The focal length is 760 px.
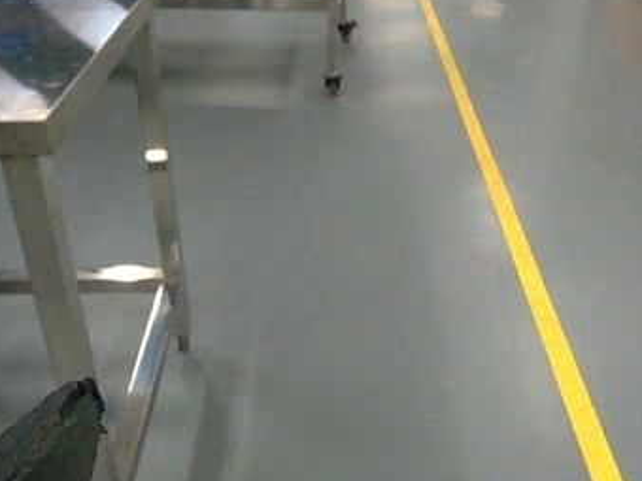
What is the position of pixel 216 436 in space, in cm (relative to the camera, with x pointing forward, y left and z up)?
(143.3, 19.7, -37.0)

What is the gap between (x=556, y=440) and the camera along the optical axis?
4.667 feet

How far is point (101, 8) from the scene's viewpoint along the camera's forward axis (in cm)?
108.8

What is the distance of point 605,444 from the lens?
4.639 ft

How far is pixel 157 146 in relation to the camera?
1362 mm

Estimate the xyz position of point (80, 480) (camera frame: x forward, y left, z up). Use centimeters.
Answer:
(9.5, 3.0, -3.0)

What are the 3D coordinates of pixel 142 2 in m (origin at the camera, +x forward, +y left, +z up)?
(1.132, 0.267, 0.356)

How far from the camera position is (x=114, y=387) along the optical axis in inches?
61.05

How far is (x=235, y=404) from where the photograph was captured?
1.509m

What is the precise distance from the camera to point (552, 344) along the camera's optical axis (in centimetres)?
167.1

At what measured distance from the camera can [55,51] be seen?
3.025 feet

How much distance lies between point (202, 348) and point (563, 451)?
767 mm

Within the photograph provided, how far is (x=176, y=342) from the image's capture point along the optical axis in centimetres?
167.7
